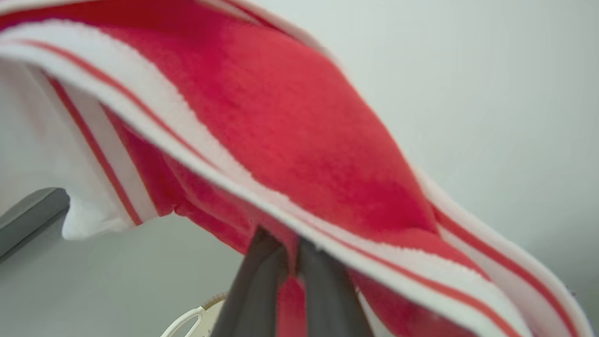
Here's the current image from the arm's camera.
Query: point 381,98 or point 495,5 nearer to camera
Result: Point 495,5
Query: point 434,133 or point 526,77 nearer to camera
Result: Point 526,77
Query: Find the depth of point 426,78.
Result: About 0.413 meters
